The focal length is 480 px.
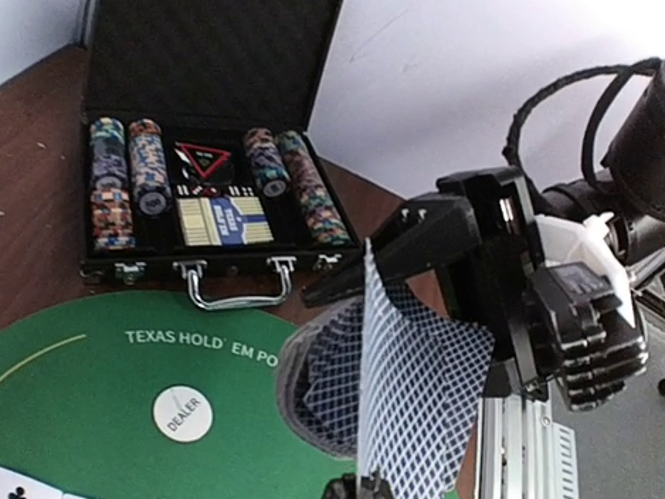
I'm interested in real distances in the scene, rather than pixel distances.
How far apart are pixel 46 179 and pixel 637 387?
2.810 feet

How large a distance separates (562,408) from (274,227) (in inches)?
16.34

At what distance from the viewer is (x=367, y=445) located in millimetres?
106

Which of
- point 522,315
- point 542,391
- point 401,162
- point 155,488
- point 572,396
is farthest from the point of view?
point 401,162

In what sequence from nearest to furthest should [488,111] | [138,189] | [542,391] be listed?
[138,189] < [542,391] < [488,111]

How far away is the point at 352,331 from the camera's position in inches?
6.79

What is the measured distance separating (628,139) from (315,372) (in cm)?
16.9

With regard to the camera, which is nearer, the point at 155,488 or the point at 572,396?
the point at 572,396

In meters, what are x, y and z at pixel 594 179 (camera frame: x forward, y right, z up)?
(0.208, 0.128, 0.035)

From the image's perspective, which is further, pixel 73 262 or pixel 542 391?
pixel 542 391

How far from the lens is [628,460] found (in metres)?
0.513

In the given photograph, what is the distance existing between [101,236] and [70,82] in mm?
312

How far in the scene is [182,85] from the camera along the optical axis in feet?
1.716

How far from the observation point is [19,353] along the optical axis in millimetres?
324

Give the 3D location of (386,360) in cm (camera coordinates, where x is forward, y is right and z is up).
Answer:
(13.2, 1.5, -3.1)

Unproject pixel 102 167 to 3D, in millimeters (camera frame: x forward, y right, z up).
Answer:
(434, -229, 81)

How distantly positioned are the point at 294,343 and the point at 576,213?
14.8 cm

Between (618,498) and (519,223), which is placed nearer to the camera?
(519,223)

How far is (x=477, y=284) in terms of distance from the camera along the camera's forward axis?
20.6cm

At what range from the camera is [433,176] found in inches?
27.94

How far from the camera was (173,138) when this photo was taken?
531 mm

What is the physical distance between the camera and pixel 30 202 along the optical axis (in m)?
0.421

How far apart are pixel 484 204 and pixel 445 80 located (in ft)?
1.553
